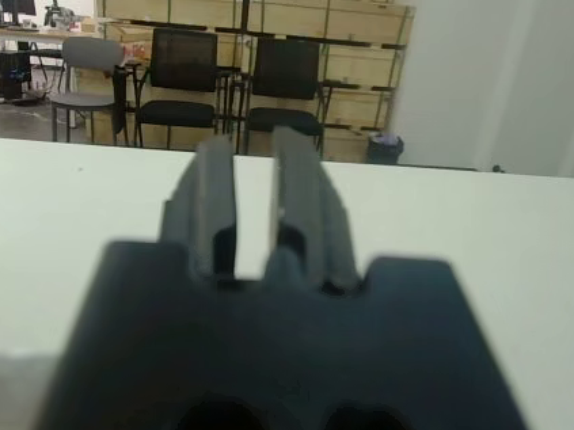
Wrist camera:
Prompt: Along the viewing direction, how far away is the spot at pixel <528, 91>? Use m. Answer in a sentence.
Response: Looking through the camera, the spot at pixel <528, 91> is about 2.45 m away.

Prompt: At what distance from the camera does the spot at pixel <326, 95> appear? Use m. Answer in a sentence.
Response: Relative to the camera, the spot at pixel <326, 95> sits at a depth of 2.73 m.

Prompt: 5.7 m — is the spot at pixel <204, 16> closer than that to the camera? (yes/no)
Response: Yes

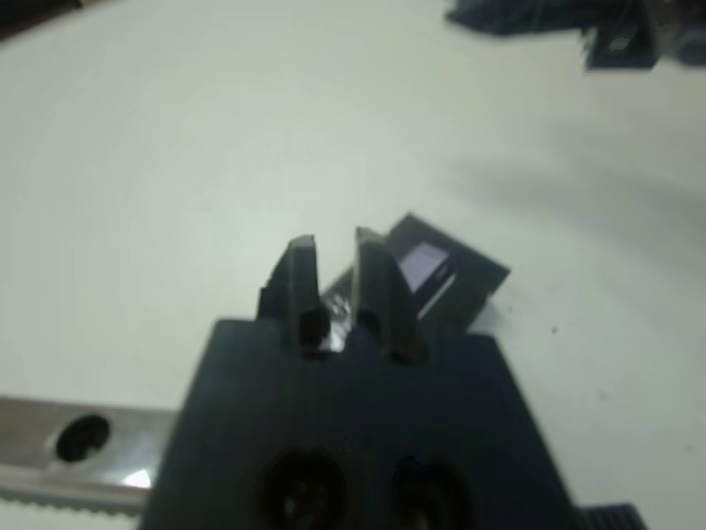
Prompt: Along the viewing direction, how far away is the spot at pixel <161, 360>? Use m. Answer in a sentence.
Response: Looking through the camera, the spot at pixel <161, 360> is about 0.16 m away.

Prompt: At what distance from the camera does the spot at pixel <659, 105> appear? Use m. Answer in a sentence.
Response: Relative to the camera, the spot at pixel <659, 105> sits at a depth of 0.24 m.

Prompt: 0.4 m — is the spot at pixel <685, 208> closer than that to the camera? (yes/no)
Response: Yes

